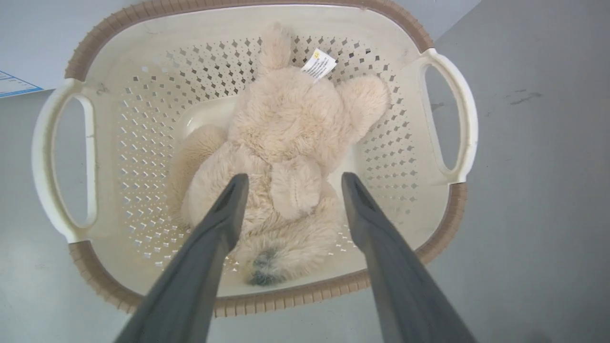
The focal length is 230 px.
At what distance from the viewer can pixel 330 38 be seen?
9.14 inches

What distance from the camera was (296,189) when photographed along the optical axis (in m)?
0.18

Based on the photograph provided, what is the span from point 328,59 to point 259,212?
0.530ft

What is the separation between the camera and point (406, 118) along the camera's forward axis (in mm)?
242

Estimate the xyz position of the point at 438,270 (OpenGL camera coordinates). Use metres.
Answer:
(0.199, -0.154, -0.333)

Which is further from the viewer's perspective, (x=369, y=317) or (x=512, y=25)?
(x=512, y=25)

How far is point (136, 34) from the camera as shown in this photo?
0.607 ft

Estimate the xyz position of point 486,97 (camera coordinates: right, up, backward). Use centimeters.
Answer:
(30.7, 11.4, -37.7)

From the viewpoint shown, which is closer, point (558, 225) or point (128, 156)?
point (128, 156)

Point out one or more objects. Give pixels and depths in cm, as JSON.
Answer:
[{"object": "fluffy cream-beige plush teddy bear", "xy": [286, 124], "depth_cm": 20.2}, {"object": "small cream-white perforated plastic basket", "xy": [143, 119], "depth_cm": 23.8}]

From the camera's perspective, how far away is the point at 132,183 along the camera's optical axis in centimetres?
21.2

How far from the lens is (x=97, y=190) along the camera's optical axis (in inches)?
6.85

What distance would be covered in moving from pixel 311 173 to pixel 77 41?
0.25 meters

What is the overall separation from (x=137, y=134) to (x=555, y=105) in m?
0.65

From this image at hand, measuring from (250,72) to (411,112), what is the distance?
185mm

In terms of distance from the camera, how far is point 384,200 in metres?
0.27

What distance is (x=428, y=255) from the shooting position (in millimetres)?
173

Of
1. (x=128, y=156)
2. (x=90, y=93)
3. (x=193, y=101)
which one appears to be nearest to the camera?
(x=90, y=93)
